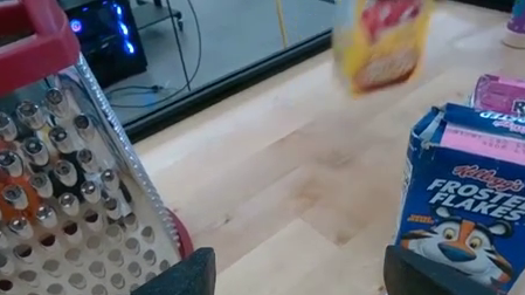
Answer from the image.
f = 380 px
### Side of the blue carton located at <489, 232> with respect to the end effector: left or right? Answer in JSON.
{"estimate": "right"}

